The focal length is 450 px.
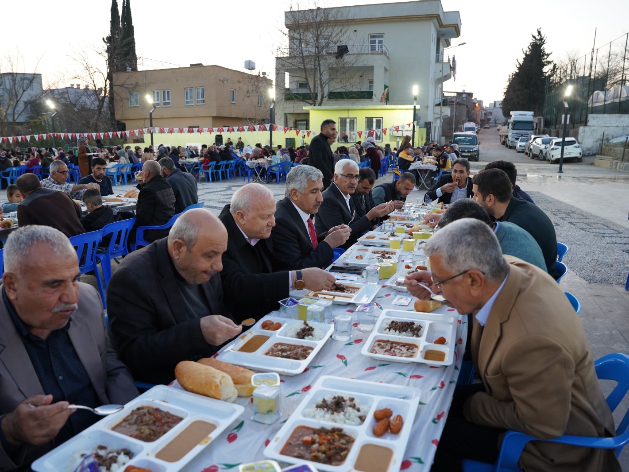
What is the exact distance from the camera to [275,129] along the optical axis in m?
31.0

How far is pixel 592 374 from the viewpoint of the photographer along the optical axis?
2043 millimetres

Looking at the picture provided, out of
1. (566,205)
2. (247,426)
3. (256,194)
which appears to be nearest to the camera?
(247,426)

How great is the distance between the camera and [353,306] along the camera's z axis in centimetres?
309

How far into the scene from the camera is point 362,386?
2.01 metres

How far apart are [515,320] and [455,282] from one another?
29 cm

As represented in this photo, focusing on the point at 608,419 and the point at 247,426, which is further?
the point at 608,419

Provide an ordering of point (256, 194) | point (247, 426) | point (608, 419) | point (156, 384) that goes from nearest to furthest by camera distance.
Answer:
point (247, 426)
point (608, 419)
point (156, 384)
point (256, 194)

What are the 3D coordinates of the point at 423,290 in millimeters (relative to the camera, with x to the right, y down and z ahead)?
(699, 347, 2895)

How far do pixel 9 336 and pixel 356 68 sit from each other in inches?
1473

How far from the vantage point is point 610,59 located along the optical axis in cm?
2808

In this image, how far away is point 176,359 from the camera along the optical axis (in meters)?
2.40

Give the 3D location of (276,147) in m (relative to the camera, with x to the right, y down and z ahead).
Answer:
(-2.55, -6.00, 30.37)

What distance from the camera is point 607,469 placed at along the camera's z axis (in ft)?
6.77

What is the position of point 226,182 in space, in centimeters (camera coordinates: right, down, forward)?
(-390, -239, 1994)

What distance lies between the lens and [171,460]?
1581 millimetres

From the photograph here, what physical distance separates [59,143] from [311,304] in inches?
1364

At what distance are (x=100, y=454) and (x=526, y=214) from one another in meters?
3.70

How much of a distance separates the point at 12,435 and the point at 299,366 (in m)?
1.20

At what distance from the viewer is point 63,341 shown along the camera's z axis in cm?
212

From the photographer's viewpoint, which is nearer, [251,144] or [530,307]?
[530,307]

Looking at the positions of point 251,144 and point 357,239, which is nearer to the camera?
point 357,239

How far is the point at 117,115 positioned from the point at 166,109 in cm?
586
